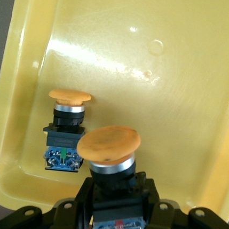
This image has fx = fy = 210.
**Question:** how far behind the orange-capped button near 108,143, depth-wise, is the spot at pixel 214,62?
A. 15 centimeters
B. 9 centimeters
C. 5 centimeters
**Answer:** B

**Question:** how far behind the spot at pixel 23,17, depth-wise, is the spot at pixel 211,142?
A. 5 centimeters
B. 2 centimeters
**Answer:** A

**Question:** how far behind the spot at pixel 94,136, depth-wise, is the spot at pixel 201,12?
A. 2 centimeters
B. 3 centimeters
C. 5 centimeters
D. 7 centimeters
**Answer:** D

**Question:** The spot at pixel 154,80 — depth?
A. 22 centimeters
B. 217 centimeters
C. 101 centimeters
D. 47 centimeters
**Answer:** A

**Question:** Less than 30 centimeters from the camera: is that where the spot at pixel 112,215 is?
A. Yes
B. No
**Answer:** A

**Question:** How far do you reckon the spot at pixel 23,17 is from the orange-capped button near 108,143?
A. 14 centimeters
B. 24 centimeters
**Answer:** A

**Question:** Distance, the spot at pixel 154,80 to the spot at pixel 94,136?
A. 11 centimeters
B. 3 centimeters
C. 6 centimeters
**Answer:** A

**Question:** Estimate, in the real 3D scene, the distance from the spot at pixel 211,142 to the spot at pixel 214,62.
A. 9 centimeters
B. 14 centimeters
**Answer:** A

